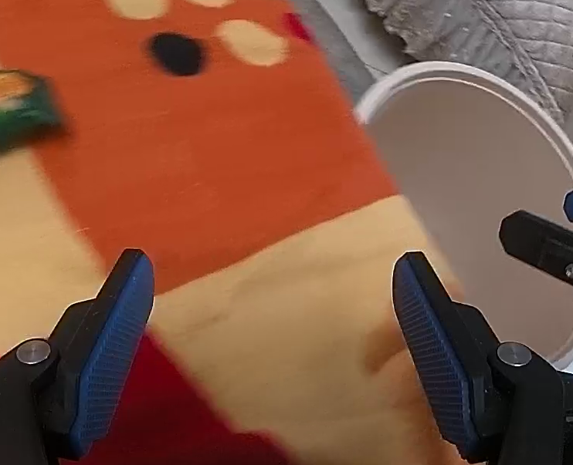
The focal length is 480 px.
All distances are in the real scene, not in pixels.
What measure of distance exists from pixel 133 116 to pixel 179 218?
54mm

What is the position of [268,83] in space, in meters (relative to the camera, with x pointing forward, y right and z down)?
(0.227, -0.009, -0.073)

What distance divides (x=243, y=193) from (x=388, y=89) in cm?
18.3

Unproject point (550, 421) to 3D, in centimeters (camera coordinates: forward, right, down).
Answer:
(6.5, 4.2, 3.3)

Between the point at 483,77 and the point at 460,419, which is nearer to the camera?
the point at 460,419

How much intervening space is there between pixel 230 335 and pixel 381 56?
92.1cm

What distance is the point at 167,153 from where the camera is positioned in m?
0.20

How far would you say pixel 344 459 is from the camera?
0.533 ft

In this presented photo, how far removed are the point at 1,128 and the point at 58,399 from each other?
13.9 cm

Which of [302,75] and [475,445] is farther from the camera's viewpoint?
[302,75]

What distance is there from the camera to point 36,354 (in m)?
0.08

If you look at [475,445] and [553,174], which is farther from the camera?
[553,174]

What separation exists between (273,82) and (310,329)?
0.12 m

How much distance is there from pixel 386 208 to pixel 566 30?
0.60 metres

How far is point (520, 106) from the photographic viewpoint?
1.261 feet

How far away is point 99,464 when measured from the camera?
0.14m

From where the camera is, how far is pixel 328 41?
3.148ft

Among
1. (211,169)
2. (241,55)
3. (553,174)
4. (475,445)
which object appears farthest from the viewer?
(553,174)

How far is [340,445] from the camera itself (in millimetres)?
164

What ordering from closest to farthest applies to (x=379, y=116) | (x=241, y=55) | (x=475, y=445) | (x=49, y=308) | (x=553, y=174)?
1. (x=475, y=445)
2. (x=49, y=308)
3. (x=241, y=55)
4. (x=379, y=116)
5. (x=553, y=174)

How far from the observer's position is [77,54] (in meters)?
0.21

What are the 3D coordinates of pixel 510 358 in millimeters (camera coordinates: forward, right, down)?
(80, 41, 25)

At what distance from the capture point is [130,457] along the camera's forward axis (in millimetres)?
147
